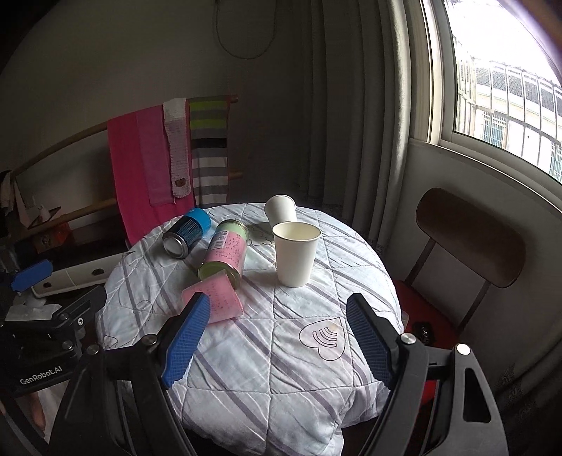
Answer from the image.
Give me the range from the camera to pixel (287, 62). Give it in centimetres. 119.9 centimeters.
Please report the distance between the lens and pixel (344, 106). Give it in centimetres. 88.8 centimeters.
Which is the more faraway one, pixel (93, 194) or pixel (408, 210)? Pixel (93, 194).
